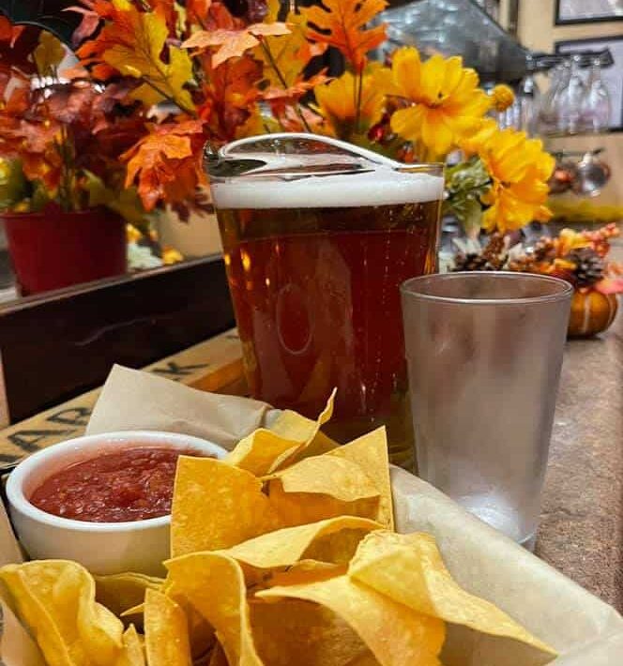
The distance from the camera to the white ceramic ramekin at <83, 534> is 52.0 centimetres.
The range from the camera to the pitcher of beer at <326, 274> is 62.8 centimetres.
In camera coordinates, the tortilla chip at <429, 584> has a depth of 44.4 centimetres.
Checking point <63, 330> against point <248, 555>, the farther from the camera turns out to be point <63, 330>.
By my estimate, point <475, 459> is 55.3 centimetres from the camera.
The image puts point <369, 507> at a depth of 52.3 centimetres.
